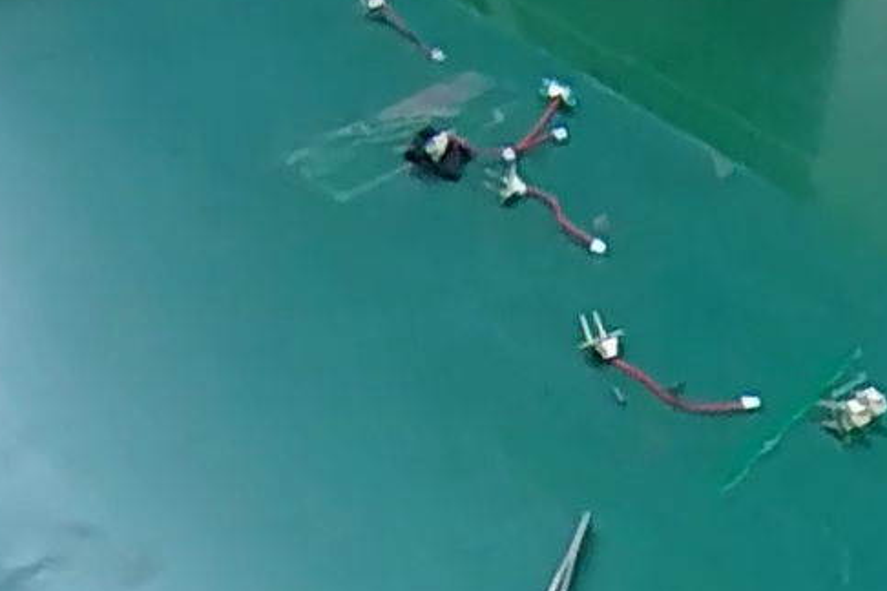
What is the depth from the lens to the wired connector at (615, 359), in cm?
41.1
